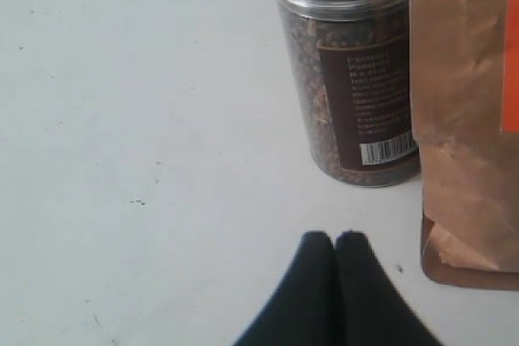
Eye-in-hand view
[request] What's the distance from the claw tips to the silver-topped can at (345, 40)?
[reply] My estimate: 5.3 in.
